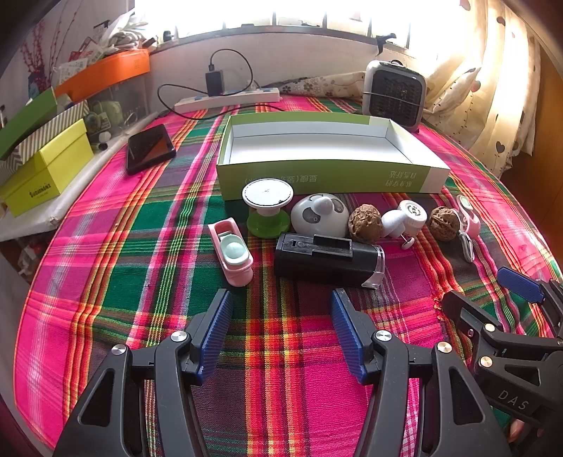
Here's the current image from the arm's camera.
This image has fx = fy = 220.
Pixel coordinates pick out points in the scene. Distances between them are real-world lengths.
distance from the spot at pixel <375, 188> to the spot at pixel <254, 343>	16.7 cm
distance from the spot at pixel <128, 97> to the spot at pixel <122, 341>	59.0 cm
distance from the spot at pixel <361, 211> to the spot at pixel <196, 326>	12.0 cm
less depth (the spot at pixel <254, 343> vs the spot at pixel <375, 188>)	the spot at pixel <254, 343>
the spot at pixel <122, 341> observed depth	9.9 cm
